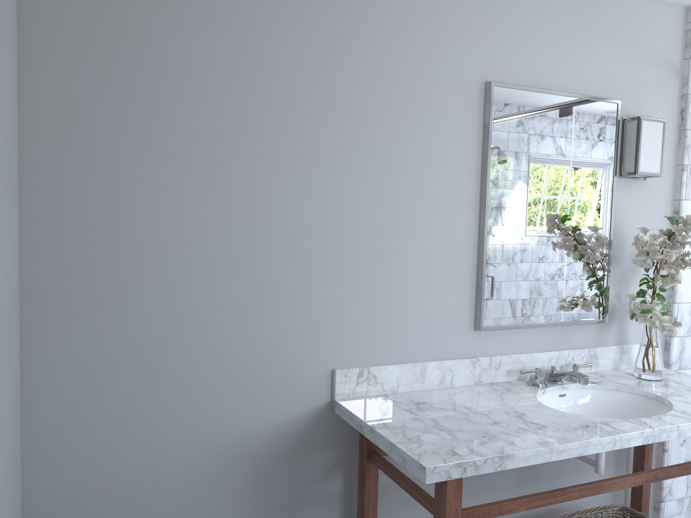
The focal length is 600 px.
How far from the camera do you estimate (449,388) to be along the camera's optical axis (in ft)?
7.67

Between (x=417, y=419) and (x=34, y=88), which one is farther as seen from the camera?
(x=417, y=419)

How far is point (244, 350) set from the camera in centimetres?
202

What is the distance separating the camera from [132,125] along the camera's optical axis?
183 cm

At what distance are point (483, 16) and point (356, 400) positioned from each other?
1.54 meters

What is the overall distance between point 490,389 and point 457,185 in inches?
31.8

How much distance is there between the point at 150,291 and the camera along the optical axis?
1884 millimetres

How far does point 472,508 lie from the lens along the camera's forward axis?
1.73 meters

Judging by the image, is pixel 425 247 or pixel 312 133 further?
pixel 425 247

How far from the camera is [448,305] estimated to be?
2346 millimetres

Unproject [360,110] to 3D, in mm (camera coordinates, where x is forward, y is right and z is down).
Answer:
(2130, 52, -527)

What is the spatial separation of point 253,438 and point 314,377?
294 mm

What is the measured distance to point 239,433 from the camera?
204 cm

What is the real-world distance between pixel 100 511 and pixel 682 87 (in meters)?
2.96

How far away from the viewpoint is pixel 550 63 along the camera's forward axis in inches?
96.8

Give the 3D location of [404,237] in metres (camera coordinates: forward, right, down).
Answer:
(2.24, 0.22, -0.08)

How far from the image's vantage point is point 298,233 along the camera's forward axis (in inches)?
81.5

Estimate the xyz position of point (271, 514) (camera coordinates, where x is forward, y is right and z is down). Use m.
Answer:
(2.11, -0.26, 0.90)

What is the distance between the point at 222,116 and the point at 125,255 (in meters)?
0.54

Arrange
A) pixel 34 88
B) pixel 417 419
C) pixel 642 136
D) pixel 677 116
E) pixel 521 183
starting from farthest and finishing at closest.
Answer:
pixel 677 116, pixel 642 136, pixel 521 183, pixel 417 419, pixel 34 88

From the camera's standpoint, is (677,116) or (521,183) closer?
(521,183)

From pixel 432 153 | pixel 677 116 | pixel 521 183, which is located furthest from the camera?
pixel 677 116

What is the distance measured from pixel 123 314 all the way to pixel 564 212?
178 cm
